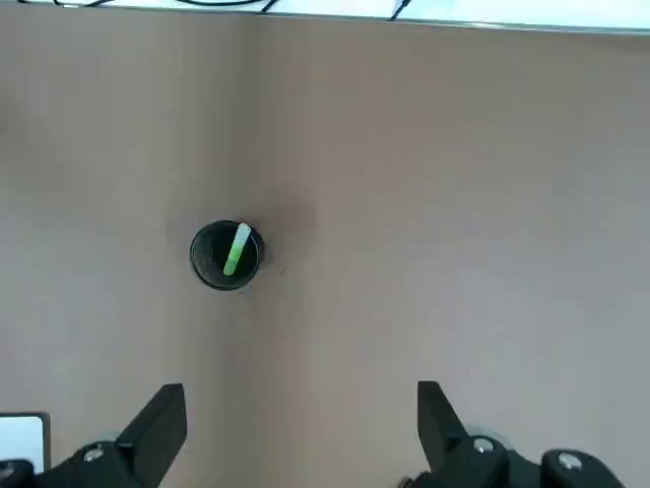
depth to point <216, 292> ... 24 in
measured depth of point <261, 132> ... 23 in
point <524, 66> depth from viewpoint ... 23 in
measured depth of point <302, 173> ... 23 in
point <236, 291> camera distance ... 24 in
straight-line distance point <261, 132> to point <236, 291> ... 10 in
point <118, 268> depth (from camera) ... 23 in
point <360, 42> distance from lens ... 23 in
